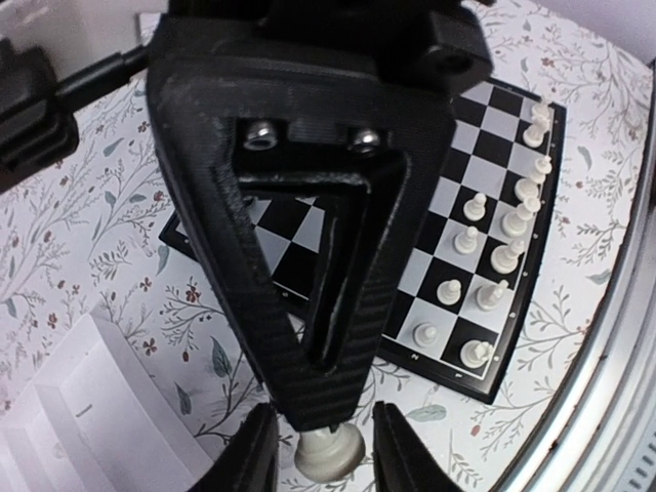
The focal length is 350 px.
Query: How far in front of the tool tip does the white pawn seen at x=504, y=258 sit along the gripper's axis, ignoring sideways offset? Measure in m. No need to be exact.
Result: About 0.13 m, forward only.
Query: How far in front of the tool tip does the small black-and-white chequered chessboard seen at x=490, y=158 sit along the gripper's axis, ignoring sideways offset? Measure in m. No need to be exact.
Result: About 0.20 m, forward only.
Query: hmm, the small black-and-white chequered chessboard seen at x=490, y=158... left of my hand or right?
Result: From what I can see, right.
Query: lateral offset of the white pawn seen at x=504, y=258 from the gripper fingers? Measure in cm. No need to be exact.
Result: It's 12 cm right.
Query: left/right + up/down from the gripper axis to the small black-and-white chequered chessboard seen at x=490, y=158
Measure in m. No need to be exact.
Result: You'd move 0.13 m right and 0.04 m up.
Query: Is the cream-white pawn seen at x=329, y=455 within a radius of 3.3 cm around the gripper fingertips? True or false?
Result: True
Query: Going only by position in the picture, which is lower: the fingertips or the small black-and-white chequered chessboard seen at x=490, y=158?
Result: In the picture, the fingertips appear lower than the small black-and-white chequered chessboard seen at x=490, y=158.
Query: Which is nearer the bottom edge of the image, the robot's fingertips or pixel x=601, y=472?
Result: Pixel x=601, y=472 is nearer the bottom of the image than the robot's fingertips.
